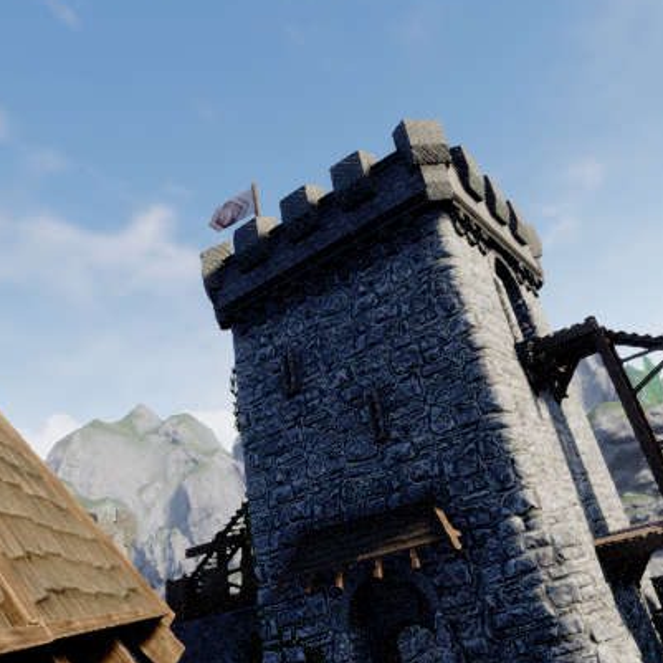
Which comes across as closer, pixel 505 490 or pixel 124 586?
pixel 124 586

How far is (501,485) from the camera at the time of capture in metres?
13.8

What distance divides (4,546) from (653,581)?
65.6ft

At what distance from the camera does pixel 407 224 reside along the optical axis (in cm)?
1691

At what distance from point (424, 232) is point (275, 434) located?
8.60 metres

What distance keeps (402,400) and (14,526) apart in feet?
43.2

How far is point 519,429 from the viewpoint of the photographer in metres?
14.2

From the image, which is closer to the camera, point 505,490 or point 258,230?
point 505,490

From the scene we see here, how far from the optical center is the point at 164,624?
230 inches

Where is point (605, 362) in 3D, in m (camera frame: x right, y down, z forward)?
(8.99, 0.99, 16.64)

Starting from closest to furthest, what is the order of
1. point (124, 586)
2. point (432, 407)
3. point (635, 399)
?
point (124, 586) → point (432, 407) → point (635, 399)

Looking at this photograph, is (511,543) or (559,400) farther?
(559,400)

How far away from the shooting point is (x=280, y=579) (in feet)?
54.9

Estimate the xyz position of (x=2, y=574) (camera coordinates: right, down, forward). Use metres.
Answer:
(-1.50, 1.10, 2.78)

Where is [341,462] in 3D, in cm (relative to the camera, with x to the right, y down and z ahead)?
(42, 396, 1710)

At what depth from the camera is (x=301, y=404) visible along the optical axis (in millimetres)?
18611

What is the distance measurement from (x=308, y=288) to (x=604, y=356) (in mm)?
10436

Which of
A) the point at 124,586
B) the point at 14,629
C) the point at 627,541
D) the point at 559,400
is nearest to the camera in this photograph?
the point at 14,629

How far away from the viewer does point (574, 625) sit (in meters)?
12.2

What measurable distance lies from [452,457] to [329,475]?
4271 mm

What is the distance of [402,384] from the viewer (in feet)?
53.3

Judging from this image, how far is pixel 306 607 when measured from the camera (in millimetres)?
16864

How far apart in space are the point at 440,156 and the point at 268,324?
350 inches
